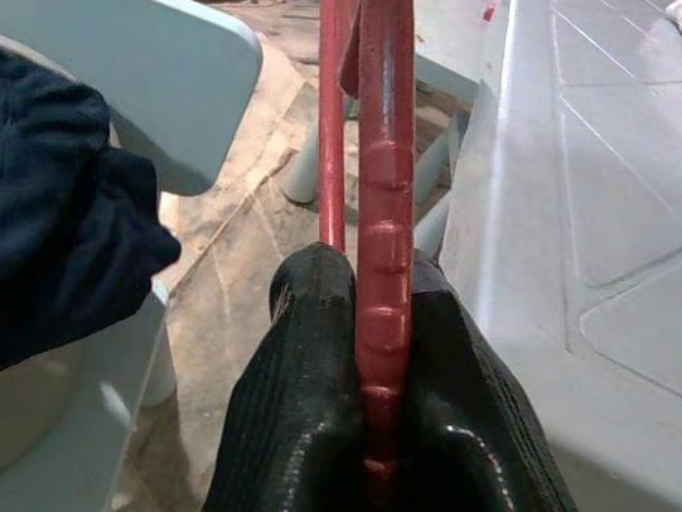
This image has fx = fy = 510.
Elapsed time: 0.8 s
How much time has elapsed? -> The elapsed time is 0.8 s.
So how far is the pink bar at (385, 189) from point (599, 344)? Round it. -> Straight line: 0.11 metres.
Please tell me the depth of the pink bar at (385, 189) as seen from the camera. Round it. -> Approximately 0.06 metres.
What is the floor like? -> The floor looks like beige, stone-like tiles or slabs.
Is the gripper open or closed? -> The gripper is closed around something.
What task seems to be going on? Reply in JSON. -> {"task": "holding a red, ridged bar-like object"}
